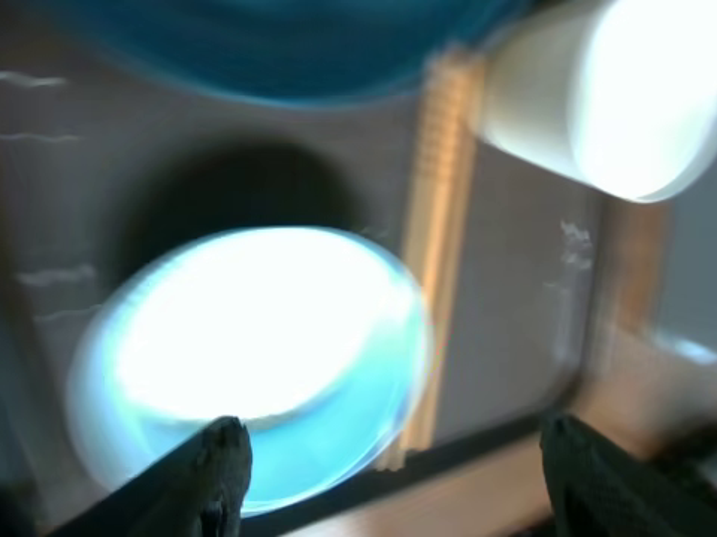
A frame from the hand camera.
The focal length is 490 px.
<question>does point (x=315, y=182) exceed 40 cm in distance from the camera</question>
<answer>No.</answer>
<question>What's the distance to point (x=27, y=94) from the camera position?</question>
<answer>17.4 cm.</answer>
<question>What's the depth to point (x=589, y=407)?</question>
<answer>34.2 cm.</answer>
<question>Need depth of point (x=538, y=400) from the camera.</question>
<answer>31.6 cm.</answer>
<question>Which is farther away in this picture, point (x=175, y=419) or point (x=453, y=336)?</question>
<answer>Point (x=453, y=336).</answer>
